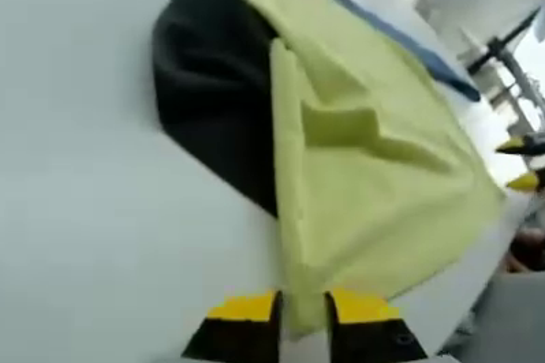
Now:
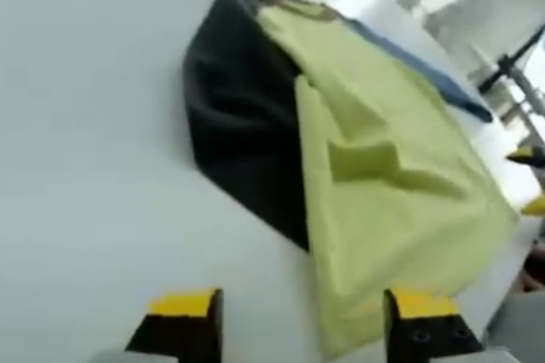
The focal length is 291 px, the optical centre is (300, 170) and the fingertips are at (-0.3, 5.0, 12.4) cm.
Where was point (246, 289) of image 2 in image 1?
[215, 259]
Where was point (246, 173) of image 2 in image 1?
[214, 134]
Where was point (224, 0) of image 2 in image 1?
out of view
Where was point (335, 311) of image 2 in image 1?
[304, 284]
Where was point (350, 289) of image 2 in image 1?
[321, 261]
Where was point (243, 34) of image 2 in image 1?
[223, 1]
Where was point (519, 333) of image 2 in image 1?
[504, 315]
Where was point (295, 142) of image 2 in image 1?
[267, 103]
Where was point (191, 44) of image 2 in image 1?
[166, 8]
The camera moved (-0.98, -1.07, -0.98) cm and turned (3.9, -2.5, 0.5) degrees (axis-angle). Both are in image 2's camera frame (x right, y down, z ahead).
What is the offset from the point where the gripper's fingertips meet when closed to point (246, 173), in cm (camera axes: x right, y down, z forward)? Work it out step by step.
Match in image 1: (214, 134)
Lens distortion: too large to triangulate
Estimated depth ≈ 17.3 cm
Right of the camera = (x - centre x) * depth / focal length = (246 - 300) * 17.3 / 291 = -3.2 cm
Down from the camera = (y - centre y) * depth / focal length = (173 - 170) * 17.3 / 291 = 0.2 cm
Offset = (right, down, depth) - fingertips = (-3.2, 0.2, 17.3) - (-0.3, 5.0, 12.4) = (-2.9, -4.8, 4.9) cm
Between the fingers? no
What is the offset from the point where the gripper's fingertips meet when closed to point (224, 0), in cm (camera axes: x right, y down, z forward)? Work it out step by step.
Match in image 1: out of view, so can't triangulate
Estimated depth ≈ 24.8 cm
Right of the camera ≈ -7.6 cm
Down from the camera ≈ -17.0 cm
Offset = (right, down, depth) - fingertips = (-7.6, -17.0, 24.8) - (-0.3, 5.0, 12.4) = (-7.3, -22.0, 12.4) cm
Between the fingers? no
